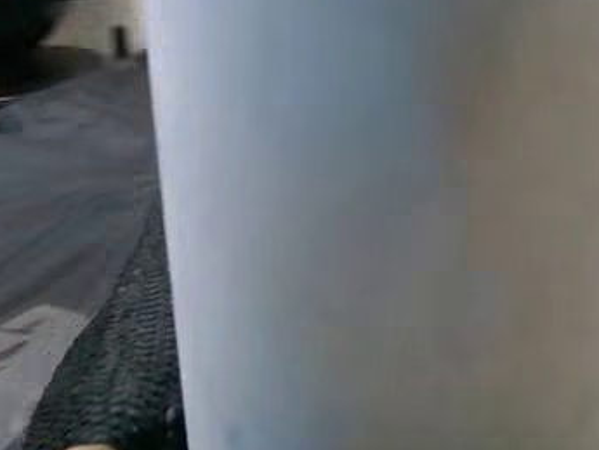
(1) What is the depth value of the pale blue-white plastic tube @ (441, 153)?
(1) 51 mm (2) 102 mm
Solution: (1)
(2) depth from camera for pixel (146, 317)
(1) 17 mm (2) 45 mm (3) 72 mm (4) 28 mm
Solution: (3)
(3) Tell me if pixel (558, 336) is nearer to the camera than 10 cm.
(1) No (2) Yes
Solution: (2)
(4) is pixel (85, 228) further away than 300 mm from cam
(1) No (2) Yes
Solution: (2)
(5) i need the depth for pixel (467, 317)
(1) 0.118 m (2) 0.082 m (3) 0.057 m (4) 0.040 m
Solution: (3)
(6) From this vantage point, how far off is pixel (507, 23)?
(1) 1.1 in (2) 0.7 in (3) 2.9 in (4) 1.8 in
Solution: (4)
